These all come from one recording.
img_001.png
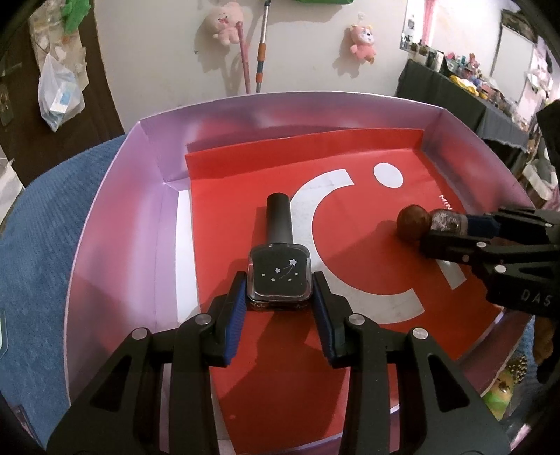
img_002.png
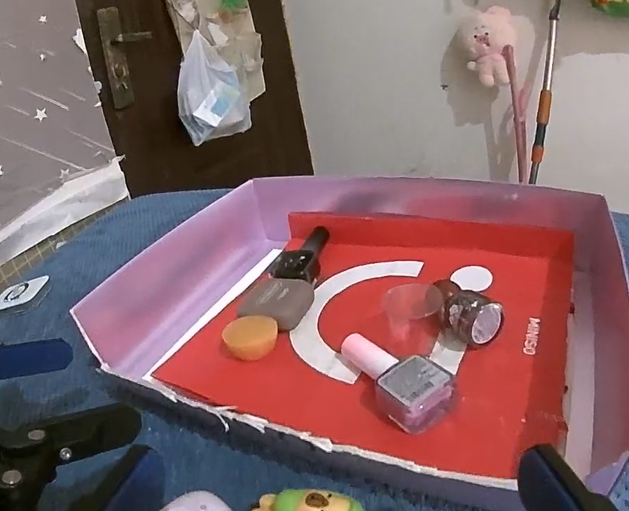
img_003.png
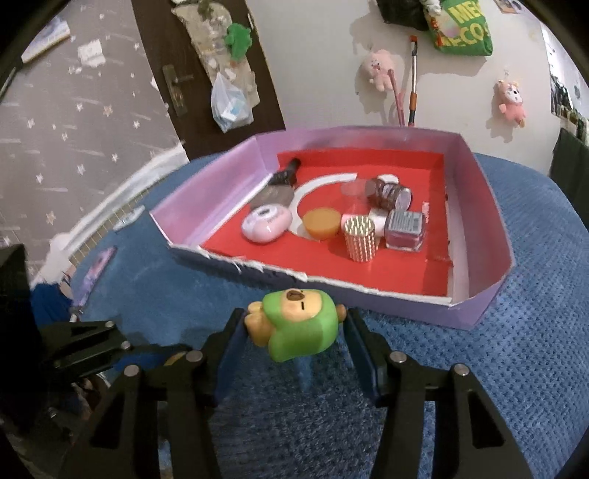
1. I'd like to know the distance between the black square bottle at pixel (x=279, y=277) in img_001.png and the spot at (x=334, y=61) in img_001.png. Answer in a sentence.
It comes to 51.8 inches.
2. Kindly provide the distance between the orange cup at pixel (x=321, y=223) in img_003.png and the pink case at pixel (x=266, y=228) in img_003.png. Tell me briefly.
Estimated: 2.1 inches.
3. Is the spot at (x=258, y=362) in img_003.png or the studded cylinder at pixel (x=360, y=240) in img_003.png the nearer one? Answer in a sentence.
It's the spot at (x=258, y=362) in img_003.png.
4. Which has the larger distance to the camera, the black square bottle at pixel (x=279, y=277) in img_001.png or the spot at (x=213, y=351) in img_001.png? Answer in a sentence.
It would be the black square bottle at pixel (x=279, y=277) in img_001.png.
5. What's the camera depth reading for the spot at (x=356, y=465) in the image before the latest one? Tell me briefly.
6.7 inches from the camera.
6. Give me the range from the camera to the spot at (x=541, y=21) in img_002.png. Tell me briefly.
38.9 inches or so.
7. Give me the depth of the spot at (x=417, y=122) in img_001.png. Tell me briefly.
7.3 inches or so.
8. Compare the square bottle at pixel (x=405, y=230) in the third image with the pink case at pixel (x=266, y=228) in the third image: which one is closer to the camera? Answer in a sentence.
The square bottle is closer.
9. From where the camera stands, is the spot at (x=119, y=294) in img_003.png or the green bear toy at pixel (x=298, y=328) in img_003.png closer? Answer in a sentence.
The green bear toy at pixel (x=298, y=328) in img_003.png is closest.
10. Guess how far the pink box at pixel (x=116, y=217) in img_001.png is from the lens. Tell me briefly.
Looks like 3.7 inches.
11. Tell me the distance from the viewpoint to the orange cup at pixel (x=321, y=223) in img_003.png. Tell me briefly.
Estimated at 8.4 inches.
